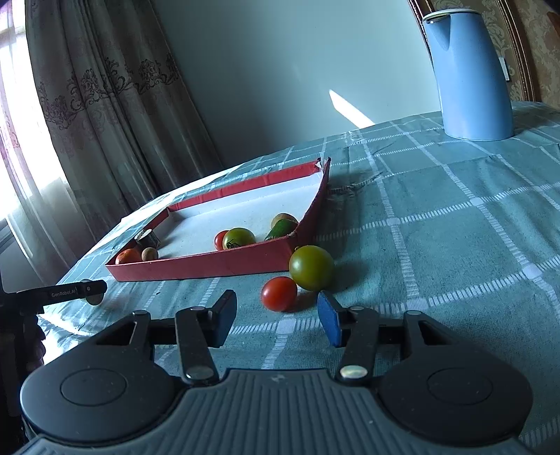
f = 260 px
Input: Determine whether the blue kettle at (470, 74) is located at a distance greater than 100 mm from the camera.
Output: Yes.
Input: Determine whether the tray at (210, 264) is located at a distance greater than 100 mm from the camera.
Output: Yes.
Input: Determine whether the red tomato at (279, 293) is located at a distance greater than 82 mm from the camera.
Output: Yes.
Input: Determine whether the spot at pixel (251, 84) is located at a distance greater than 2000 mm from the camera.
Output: No.
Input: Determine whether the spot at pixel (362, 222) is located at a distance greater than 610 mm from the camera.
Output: No.
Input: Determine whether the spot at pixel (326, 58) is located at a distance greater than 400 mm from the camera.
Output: Yes.
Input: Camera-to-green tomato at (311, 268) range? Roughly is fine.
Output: Around 183 mm.
